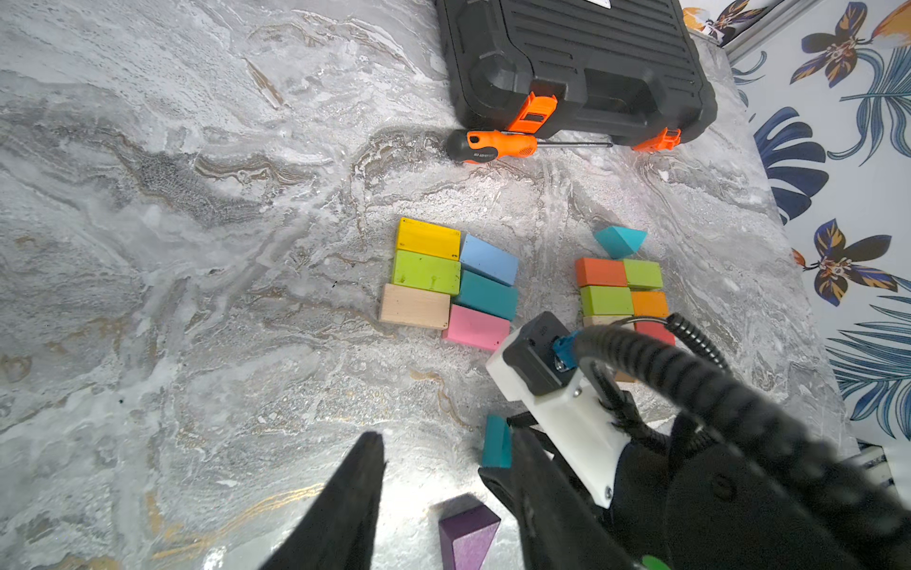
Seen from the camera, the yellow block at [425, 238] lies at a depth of 29.1 centimetres.
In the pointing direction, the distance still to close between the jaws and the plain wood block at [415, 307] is 16.8 centimetres.
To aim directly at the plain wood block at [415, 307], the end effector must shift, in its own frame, down.
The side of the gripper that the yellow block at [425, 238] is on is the left.
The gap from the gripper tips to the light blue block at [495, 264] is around 22.7 centimetres.
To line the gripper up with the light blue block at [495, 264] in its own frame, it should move 4.5 centimetres right and 4.8 centimetres down.
